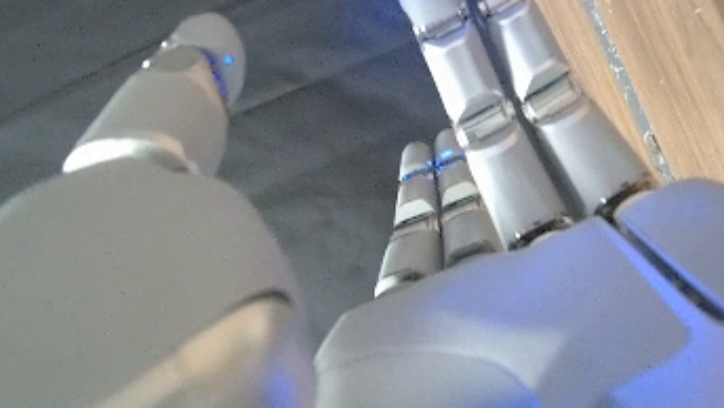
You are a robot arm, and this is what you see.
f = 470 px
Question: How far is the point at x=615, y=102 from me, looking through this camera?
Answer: 27.3 centimeters

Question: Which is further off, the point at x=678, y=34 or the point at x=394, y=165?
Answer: the point at x=394, y=165

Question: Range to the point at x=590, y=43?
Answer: 27.2 centimeters

